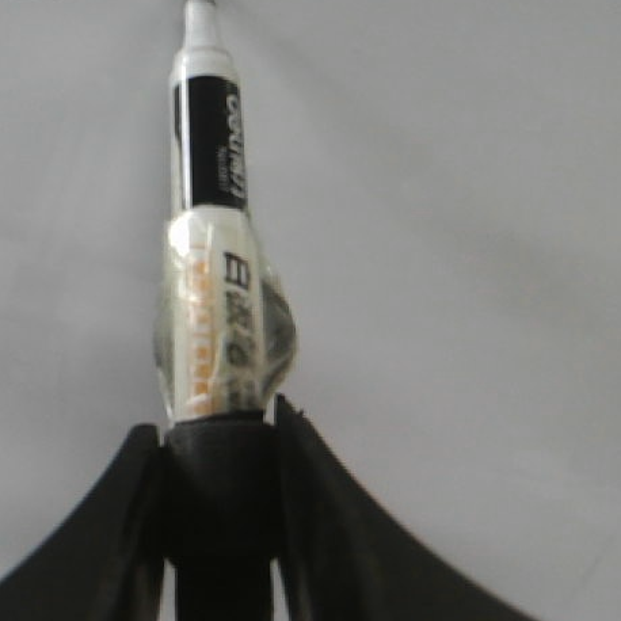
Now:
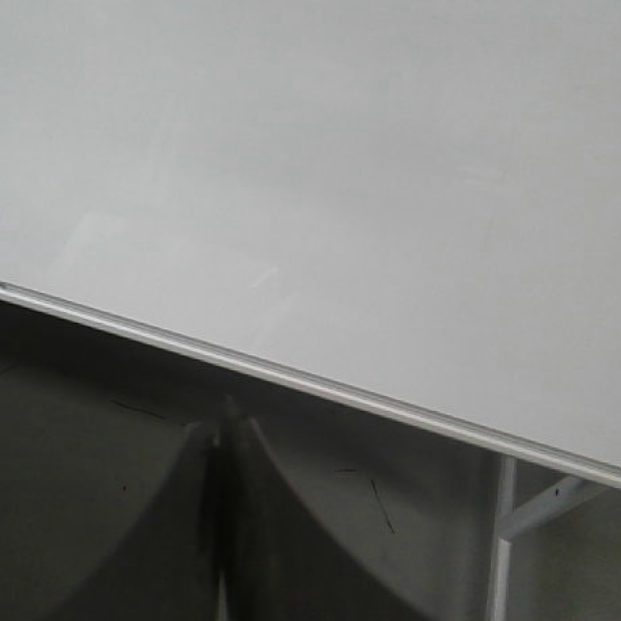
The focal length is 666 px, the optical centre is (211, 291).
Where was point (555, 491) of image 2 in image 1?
out of view
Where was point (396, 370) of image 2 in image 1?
out of view
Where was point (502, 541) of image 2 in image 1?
out of view
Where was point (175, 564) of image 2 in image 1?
on the gripper
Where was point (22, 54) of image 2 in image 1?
out of view
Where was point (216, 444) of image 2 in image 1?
on the gripper
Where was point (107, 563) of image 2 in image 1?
on the gripper
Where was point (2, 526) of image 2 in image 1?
out of view
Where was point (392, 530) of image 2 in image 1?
out of view
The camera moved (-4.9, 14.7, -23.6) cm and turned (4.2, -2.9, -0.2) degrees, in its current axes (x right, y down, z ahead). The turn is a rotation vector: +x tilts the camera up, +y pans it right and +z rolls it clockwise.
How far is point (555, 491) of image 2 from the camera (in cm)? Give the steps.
Match in image 1: out of view, so can't triangulate
Depth by eye: about 85.8 cm
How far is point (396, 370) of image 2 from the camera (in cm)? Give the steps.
Match in image 1: out of view, so can't triangulate
Depth by eye: about 49.0 cm
